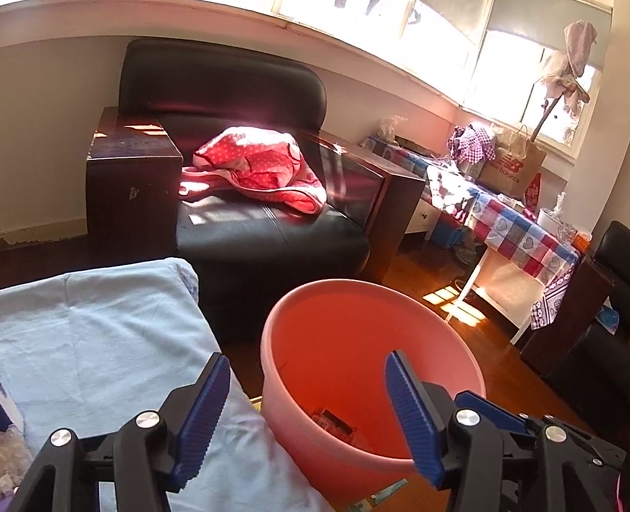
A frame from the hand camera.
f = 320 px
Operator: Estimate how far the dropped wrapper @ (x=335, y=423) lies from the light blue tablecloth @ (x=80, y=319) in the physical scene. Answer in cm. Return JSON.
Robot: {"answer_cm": 34.6}
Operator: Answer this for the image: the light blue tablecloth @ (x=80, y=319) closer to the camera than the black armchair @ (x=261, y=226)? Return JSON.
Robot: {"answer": true}
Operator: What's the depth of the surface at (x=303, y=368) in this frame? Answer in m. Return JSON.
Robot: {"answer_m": 0.390}
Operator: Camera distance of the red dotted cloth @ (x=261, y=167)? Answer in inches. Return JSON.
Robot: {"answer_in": 35.6}
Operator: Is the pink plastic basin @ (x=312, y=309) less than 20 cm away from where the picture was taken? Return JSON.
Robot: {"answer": false}
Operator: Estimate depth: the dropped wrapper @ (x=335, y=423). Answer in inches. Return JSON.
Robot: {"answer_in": 15.6}
